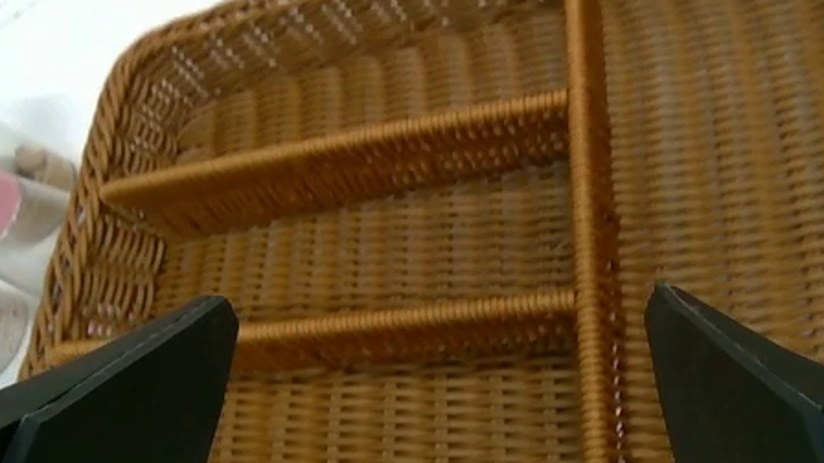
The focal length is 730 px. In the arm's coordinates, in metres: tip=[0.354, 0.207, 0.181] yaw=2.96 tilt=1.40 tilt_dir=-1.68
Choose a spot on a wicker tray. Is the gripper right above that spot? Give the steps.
Wicker tray: at (436, 153)
Spot straight below the gripper: (575, 413)
Gap right in the image: about -0.058 m
Gap up in the image: about 0.126 m
Image right, in the arm's axes = (cos(yaw), sin(yaw)) = (cos(2.96), sin(2.96)) = (-0.984, 0.181)
Image up, in the arm's axes = (-sin(yaw), cos(yaw)) = (-0.181, -0.984)
Move = gap right * image right + gap up * image up = -0.058 * (-0.984, 0.181) + 0.126 * (-0.181, -0.984) = (0.034, -0.134) m
Goal = tip + move = (0.354, 0.207) + (0.034, -0.134) = (0.388, 0.073) m
Length of the move = sqrt(0.034^2 + (-0.134)^2) = 0.138 m
Lined up (within 0.02 m)? 0.138 >= 0.02, so no
